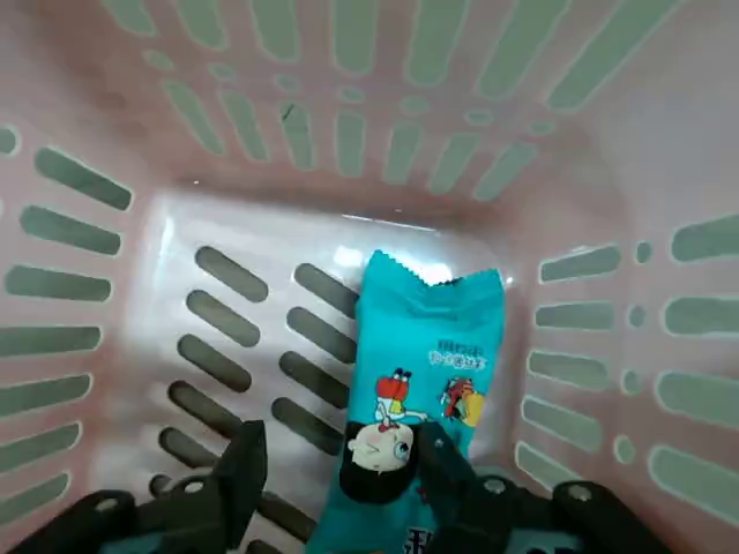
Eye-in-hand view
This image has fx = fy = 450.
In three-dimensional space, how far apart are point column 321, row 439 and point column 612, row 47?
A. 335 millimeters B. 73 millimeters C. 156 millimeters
C
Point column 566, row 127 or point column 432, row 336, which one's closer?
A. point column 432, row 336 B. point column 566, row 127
B
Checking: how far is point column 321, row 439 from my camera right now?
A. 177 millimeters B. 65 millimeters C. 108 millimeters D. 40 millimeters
A
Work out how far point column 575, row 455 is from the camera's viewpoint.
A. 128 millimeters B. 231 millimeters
A
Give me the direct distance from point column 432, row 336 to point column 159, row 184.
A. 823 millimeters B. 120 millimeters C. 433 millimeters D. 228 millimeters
B
